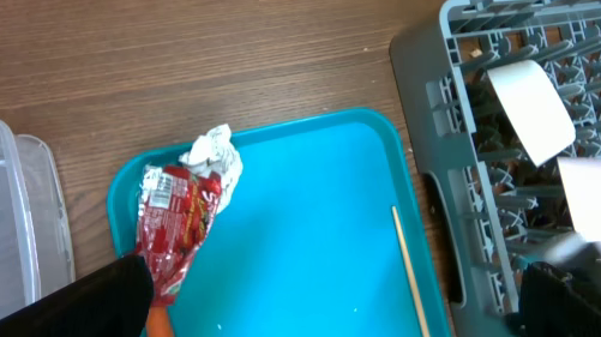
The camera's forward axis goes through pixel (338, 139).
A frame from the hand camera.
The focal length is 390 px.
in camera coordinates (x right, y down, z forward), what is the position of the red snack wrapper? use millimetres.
(-143, 53, 354)
